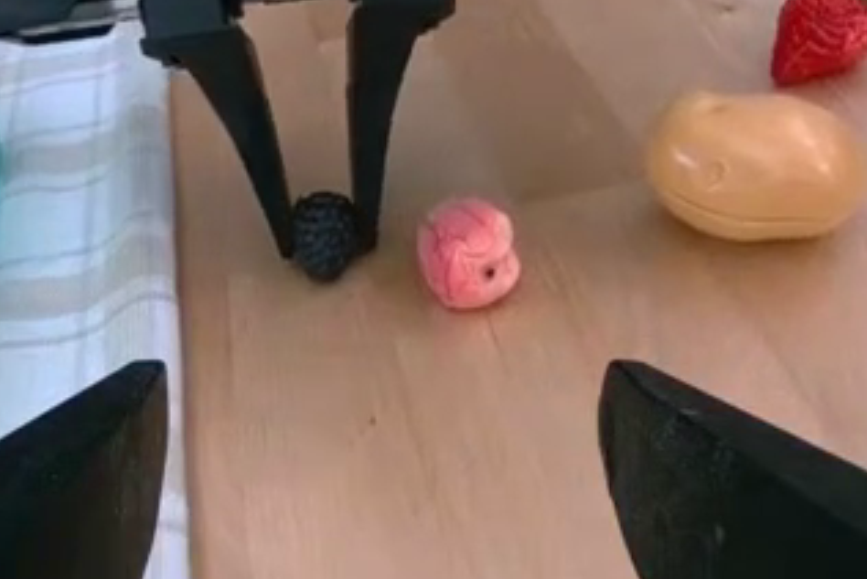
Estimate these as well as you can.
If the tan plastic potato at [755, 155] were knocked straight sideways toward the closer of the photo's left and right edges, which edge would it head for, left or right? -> right
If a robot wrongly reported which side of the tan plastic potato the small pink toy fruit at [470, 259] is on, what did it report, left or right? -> right
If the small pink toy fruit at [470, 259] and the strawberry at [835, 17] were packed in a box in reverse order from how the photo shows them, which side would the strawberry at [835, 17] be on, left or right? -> left
